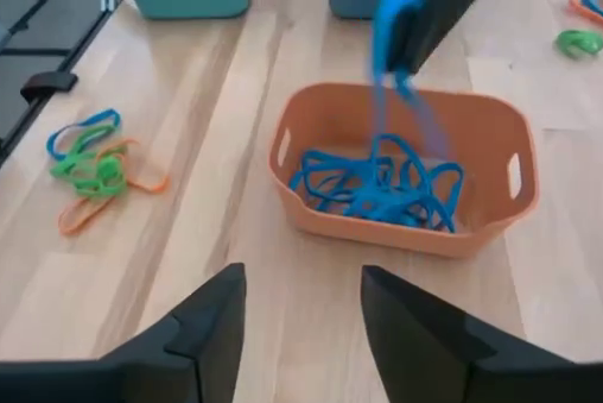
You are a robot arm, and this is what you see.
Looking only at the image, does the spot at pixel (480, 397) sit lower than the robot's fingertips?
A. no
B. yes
B

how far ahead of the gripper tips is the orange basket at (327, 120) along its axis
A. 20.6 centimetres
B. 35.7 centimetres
A

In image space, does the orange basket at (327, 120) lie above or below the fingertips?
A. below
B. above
B

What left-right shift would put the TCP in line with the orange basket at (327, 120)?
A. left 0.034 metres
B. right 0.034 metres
B

